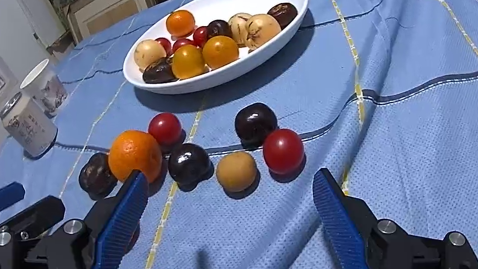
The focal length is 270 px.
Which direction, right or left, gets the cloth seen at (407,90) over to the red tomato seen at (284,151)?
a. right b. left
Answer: b
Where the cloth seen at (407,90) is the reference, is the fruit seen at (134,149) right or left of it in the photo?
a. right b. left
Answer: b
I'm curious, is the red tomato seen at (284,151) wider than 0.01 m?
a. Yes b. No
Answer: a
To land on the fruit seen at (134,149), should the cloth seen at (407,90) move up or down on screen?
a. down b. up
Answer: a
